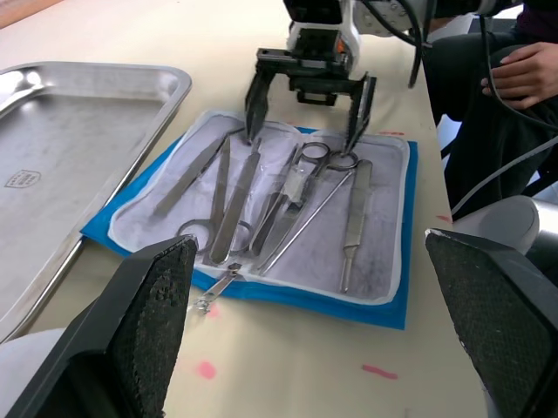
Operator: Could you figure out which of pixel x=144, y=361 and pixel x=16, y=299 is farther away? Return JSON.
Robot: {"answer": "pixel x=16, y=299"}
Operator: Could you figure out which of pixel x=73, y=210 and pixel x=237, y=240 is farther away? Return JSON.
Robot: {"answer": "pixel x=73, y=210"}
Operator: Could you figure out which of the instruments at x=279, y=197 and pixel x=254, y=368 is farther away? Return JSON.
Robot: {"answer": "instruments at x=279, y=197"}
